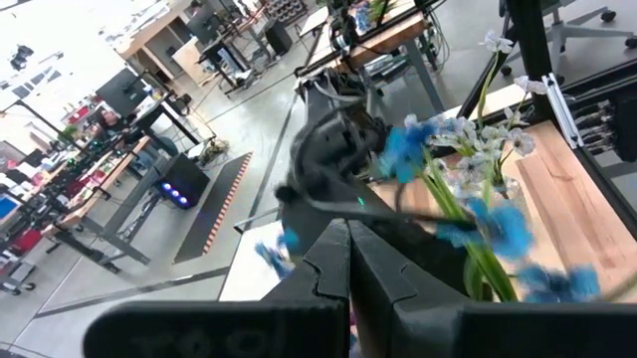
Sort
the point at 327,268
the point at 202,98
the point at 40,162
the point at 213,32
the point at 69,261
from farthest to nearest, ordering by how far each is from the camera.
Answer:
the point at 202,98, the point at 213,32, the point at 69,261, the point at 40,162, the point at 327,268

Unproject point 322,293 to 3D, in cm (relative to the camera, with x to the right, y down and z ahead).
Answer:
(0.0, 2.1, 6.0)

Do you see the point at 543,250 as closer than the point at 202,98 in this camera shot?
Yes

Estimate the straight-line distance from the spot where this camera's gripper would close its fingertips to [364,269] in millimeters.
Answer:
33

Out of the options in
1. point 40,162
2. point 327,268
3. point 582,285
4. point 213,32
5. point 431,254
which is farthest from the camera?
point 213,32

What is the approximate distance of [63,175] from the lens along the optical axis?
3368 mm

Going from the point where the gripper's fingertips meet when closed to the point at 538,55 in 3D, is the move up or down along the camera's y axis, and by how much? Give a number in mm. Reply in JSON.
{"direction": "up", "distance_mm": 259}

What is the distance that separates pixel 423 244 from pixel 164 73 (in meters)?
6.42

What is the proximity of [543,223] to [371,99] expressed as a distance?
2418mm

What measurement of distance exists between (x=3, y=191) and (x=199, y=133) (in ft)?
7.63

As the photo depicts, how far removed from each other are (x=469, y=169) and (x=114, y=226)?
370.2 centimetres

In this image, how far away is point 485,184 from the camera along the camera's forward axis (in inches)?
14.72

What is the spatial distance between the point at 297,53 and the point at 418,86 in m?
3.50

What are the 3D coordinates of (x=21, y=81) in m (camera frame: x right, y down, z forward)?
(-4.192, -1.410, 4.466)

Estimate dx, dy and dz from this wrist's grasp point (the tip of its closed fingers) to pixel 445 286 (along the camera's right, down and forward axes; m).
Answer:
(0.014, 0.001, -0.047)

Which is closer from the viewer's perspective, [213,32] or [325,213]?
[325,213]

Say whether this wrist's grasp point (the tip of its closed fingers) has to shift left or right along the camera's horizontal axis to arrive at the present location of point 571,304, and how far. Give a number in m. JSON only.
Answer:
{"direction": "right", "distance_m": 0.018}

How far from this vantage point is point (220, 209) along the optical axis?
3.26 m

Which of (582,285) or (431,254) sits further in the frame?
(431,254)

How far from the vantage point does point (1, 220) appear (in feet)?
13.64

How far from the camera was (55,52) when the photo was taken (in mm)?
4718

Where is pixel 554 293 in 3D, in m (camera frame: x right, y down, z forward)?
(0.114, 0.054, 0.154)

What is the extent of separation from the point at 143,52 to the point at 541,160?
20.789 feet

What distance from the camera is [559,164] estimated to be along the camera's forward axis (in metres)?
0.60

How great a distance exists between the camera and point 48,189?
127.77 inches

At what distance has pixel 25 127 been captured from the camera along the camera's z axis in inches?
154.17

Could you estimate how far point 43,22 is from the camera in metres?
4.62
